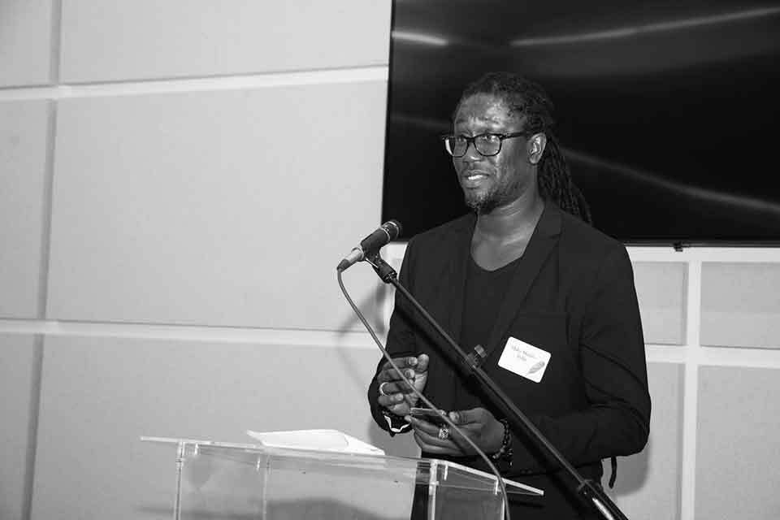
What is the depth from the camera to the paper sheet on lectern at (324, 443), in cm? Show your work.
Opposite edges: (247, 434), (370, 443)
Actual size across the line of sight: about 21.4 cm
Size in pixels = sqrt((370 - 247)^2 + (443 - 434)^2) = 123 px
Focal length: about 2100 px
Depth = focal length * actual size / size in pixels = 2100 * 21.4 / 123 = 365.4 cm
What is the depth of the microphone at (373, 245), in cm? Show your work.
Opposite edges: (340, 271), (399, 223)
Actual size across the line of sight: about 13.5 cm
Size in pixels = sqrt((399 - 340)^2 + (271 - 223)^2) = 76 px
Depth = focal length * actual size / size in pixels = 2100 * 13.5 / 76 = 373.0 cm
